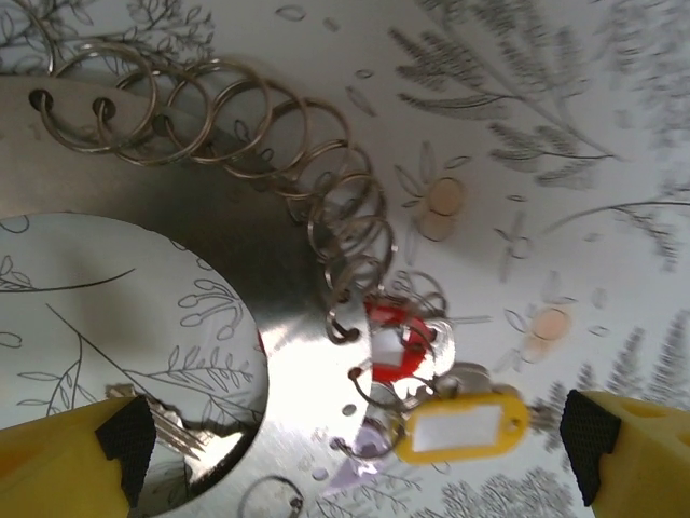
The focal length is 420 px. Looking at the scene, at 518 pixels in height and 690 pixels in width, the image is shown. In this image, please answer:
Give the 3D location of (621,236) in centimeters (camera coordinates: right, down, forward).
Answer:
(8.4, -0.7, 12.8)

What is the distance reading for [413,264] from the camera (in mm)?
116

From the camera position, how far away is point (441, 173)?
0.358ft

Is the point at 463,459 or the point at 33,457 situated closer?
the point at 33,457

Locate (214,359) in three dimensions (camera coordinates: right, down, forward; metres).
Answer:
(-0.036, 0.027, 0.113)

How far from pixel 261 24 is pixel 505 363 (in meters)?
0.118

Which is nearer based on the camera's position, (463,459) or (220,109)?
(220,109)

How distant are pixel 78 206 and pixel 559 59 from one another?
0.120 m

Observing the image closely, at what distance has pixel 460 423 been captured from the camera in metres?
0.138

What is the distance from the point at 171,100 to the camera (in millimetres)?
90

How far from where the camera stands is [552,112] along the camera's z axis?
0.360ft

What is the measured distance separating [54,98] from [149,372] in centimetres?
6.8

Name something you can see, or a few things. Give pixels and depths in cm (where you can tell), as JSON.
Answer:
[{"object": "yellow plastic key tag", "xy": [464, 427], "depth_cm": 14.0}, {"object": "round flat metal keyring", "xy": [283, 283]}]

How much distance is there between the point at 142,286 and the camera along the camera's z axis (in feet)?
0.338

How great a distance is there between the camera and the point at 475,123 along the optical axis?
0.107 meters

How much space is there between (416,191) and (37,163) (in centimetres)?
8.6

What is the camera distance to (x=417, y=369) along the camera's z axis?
12.5 centimetres

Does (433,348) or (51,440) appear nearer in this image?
(51,440)
